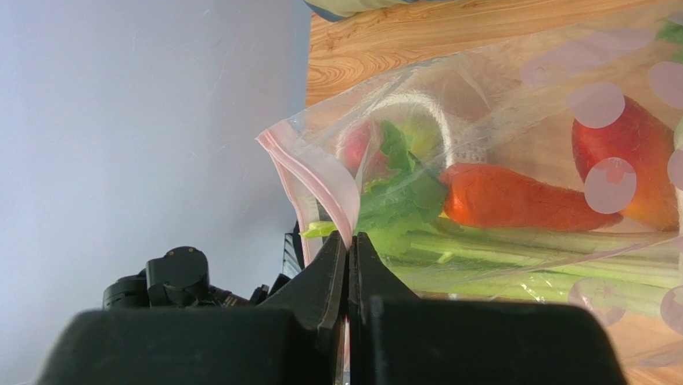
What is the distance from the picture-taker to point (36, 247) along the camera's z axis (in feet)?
2.49

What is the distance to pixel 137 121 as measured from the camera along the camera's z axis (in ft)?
2.53

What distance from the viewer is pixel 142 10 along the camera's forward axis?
71.6 cm

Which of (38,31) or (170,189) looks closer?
(38,31)

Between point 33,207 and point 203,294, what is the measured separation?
1.703 ft

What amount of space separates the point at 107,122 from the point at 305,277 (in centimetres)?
81.2

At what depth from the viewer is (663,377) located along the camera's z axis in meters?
0.29

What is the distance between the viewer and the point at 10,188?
70.8 cm

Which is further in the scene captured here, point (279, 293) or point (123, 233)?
point (123, 233)

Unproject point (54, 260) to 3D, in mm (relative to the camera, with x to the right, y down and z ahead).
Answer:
(-598, 143, 782)

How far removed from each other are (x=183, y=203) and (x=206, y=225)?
3.12 inches

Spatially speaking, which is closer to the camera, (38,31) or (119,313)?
(119,313)

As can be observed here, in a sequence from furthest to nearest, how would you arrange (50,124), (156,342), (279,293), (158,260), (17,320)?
(17,320)
(50,124)
(158,260)
(279,293)
(156,342)

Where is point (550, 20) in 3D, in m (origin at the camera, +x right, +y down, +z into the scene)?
(0.205, -0.169, 0.362)

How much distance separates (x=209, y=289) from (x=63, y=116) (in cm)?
50.3

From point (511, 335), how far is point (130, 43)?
86.4 centimetres

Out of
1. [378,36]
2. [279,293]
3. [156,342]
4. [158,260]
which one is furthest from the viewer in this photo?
[378,36]

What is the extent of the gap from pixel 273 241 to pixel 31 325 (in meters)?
0.55

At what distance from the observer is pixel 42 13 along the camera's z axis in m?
0.65

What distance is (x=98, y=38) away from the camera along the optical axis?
0.70 metres

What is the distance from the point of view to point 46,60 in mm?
674

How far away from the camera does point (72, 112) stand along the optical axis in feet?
2.35

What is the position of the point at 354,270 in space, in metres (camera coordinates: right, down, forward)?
(0.004, 0.021, 0.103)
